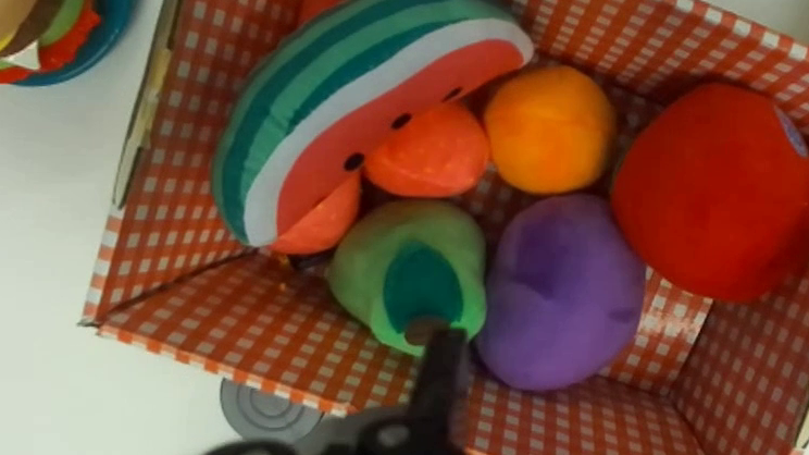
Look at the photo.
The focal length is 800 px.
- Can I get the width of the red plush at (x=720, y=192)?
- 7.3 cm
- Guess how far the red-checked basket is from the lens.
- 31.7 cm
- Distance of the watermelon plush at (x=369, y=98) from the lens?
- 26.4 cm
